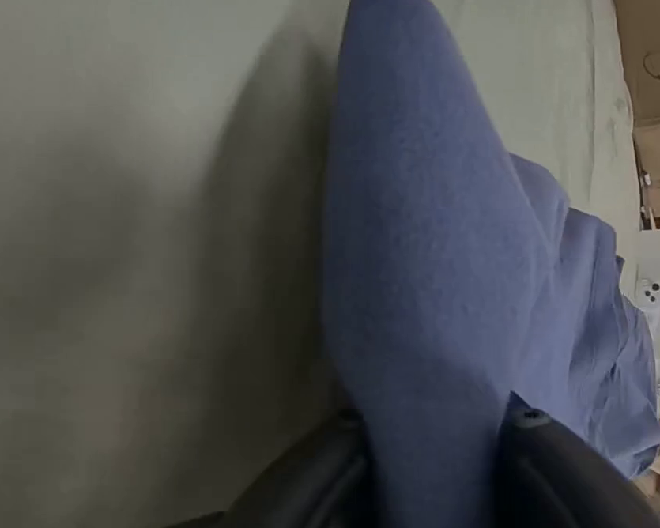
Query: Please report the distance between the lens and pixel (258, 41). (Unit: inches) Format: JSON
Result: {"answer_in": 4.0}
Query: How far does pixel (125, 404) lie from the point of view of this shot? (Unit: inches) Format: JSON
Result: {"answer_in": 3.2}
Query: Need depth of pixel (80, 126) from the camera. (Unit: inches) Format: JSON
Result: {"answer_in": 2.9}
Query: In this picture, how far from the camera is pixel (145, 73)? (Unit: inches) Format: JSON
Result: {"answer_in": 3.2}
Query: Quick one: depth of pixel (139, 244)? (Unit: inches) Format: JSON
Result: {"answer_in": 3.3}
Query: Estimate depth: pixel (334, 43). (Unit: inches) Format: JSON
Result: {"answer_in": 4.7}
